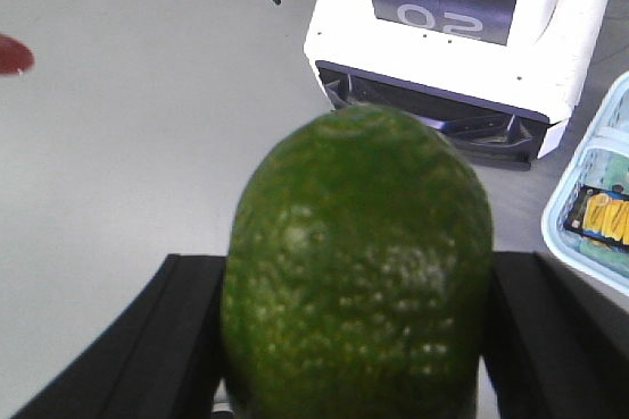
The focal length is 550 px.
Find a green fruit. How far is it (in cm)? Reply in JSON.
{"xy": [356, 266], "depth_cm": 8.8}
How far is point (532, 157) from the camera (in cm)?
100.6
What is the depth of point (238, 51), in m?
1.274
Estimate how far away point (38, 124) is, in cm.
130.6
